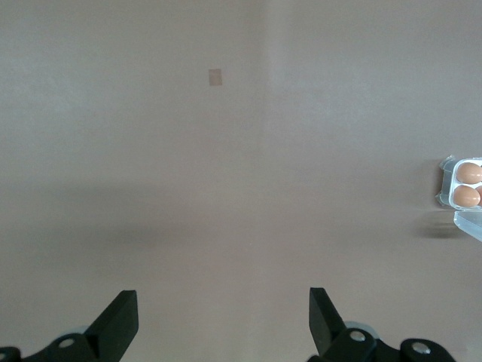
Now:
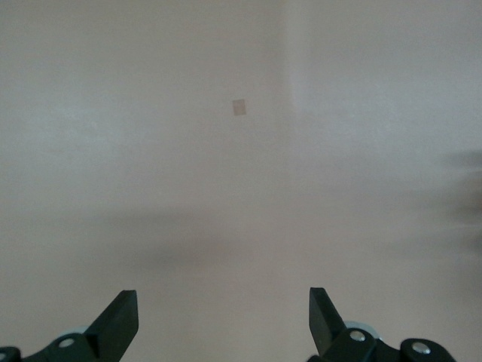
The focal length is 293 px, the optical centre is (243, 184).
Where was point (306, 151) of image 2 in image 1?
[280, 129]
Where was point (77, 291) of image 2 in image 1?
[28, 263]
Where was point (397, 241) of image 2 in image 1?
[359, 222]
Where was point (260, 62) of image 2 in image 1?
[240, 31]
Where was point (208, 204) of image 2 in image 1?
[177, 176]
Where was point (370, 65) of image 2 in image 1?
[349, 47]
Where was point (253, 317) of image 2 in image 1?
[217, 292]
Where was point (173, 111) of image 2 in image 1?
[143, 75]
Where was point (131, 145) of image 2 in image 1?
[94, 108]
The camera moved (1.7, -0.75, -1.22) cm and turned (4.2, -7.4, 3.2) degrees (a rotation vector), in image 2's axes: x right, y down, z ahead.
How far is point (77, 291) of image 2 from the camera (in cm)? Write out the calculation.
Same point in image 1: (28, 263)
Lens distortion: small
Corrected for the turn = (28, 263) rotated by (-4.2, 7.4, -3.2) degrees = (82, 290)
Disparity in x = 82 − 77 = 5 px, too small to triangulate
Depth ≈ 61.7 cm
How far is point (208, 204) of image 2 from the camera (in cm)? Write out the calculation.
Same point in image 1: (177, 176)
Lens distortion: small
Corrected for the turn = (177, 176) rotated by (-4.2, 7.4, -3.2) degrees = (216, 200)
Disparity in x = 216 − 208 = 8 px, too small to triangulate
Depth ≈ 58.4 cm
